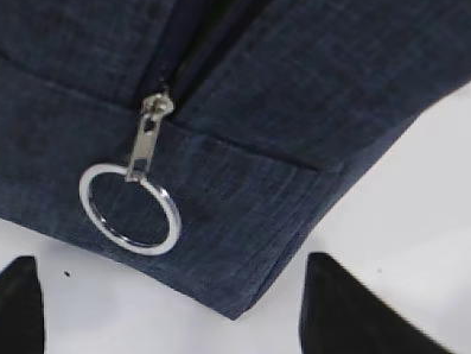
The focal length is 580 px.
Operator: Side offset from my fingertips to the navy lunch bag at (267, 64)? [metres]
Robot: Right by 0.02 metres.
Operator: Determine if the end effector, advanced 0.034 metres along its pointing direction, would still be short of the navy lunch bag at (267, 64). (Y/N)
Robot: N.
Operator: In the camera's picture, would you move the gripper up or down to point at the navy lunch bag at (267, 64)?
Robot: Up.
